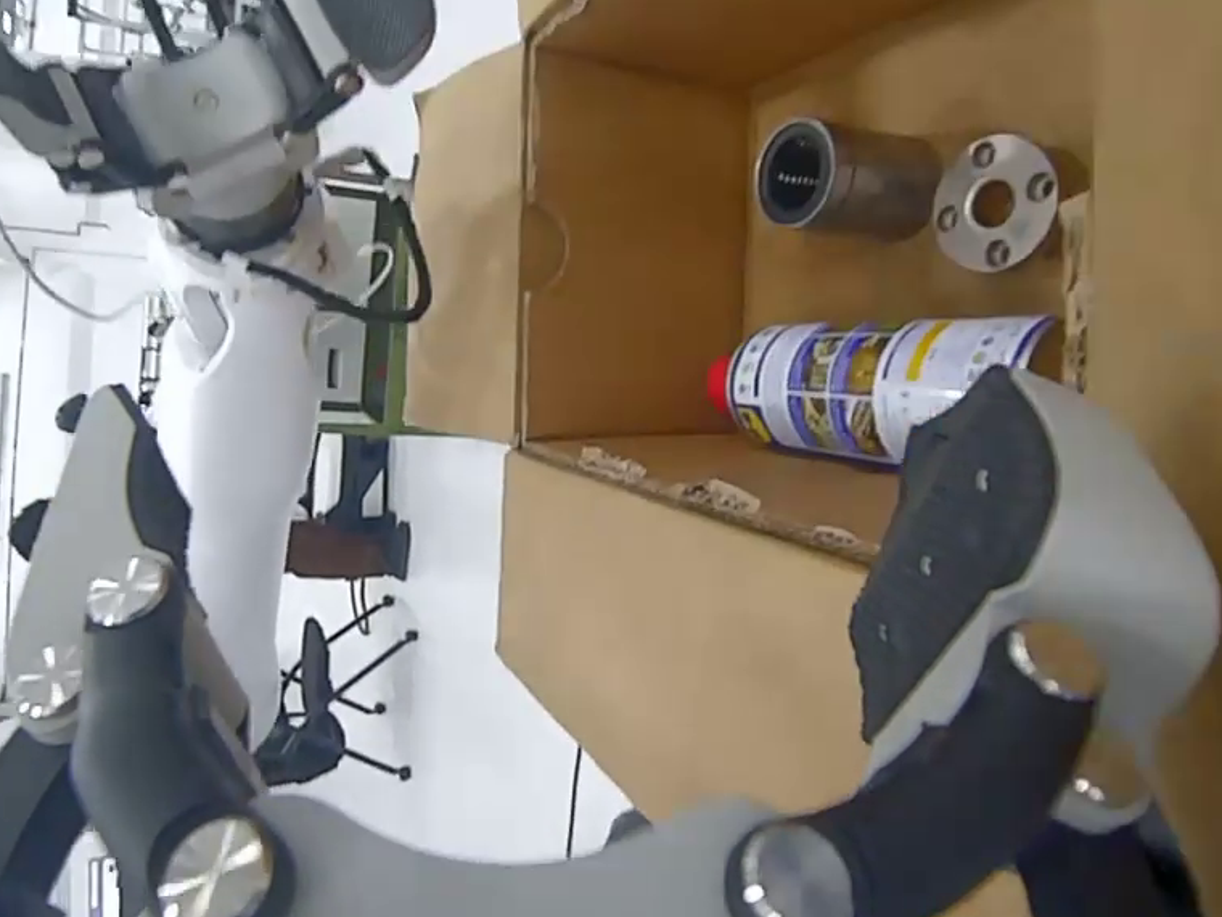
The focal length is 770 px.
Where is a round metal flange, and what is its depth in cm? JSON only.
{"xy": [994, 206], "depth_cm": 32.2}
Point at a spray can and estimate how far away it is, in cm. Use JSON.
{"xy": [795, 383], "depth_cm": 35.6}
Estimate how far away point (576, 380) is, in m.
0.447
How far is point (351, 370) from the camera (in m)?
2.085
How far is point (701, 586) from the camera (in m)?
0.271
